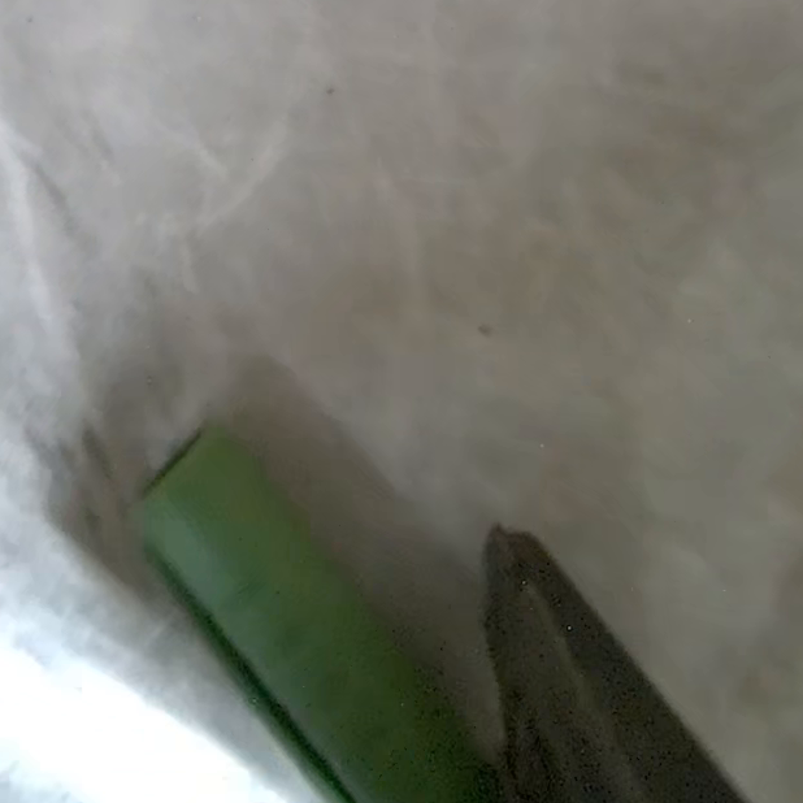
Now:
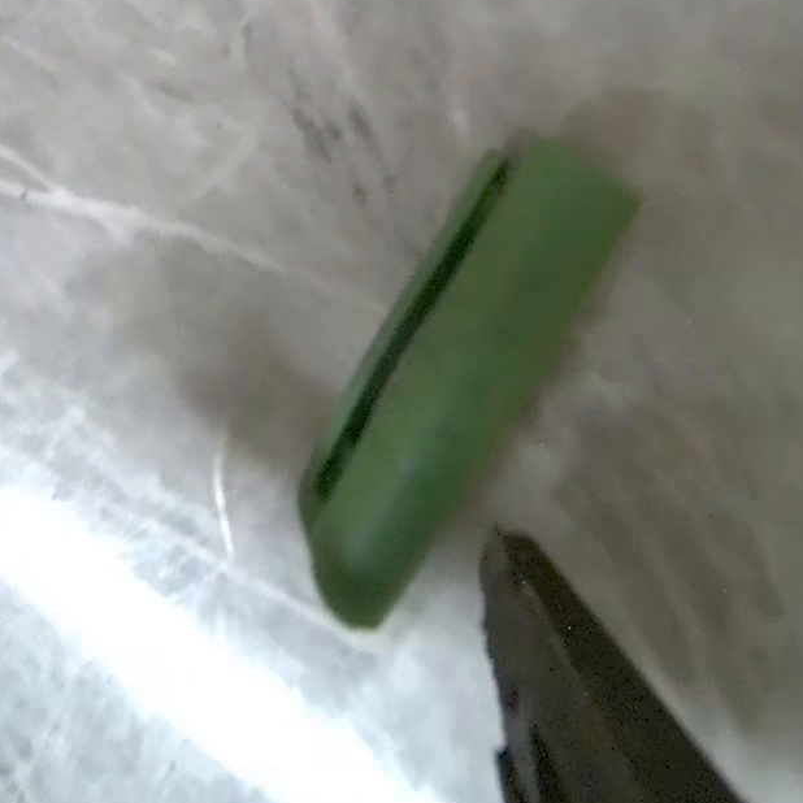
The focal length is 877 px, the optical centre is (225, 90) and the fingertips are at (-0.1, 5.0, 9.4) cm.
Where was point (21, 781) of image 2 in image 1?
out of view
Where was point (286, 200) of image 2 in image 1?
[16, 524]
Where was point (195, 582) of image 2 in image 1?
out of view
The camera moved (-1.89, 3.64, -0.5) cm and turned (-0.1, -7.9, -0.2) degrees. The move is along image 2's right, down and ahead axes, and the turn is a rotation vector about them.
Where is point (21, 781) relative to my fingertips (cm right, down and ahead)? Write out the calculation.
In image 1: out of view, so can't triangulate
Depth ≈ 12.7 cm
Right of the camera ≈ -3.0 cm
Down from the camera ≈ 9.4 cm
From the fingertips = (right, down, depth) - fingertips = (-3.0, 9.4, 12.7) - (-0.1, 5.0, 9.4) = (-2.9, 4.4, 3.3) cm
Would closing now pinch that exact spot? no
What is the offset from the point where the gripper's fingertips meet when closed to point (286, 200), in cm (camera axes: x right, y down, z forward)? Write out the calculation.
In image 1: (16, 524)
Lens distortion: small
With the camera's turn undone = (16, 524) rotated by (0.1, 7.9, 0.2) degrees = (139, 512)
Shift in y = 512 - 200 = 312 px
Pixels from centre = 512 - 90 = 422 px
Depth = (focal length · move down - pixels from centre · move ahead) / shift = (877 · 3.64 - 422 · (-0.5)) / 312 = (3192.28 - (-211)) / 312 = 3403.28 / 312 = 10.9 cm
Right of the camera = (x - centre x) · depth / focal length = (286 - 225) · 10.9 / 877 = 0.8 cm
Down from the camera = (y - centre y) · depth / focal length = (200 - 90) · 10.9 / 877 = 1.4 cm
From the fingertips = (right, down, depth) - fingertips = (0.8, 1.4, 10.9) - (-0.1, 5.0, 9.4) = (0.9, -3.6, 1.5) cm
Would closing now pinch that exact spot? no
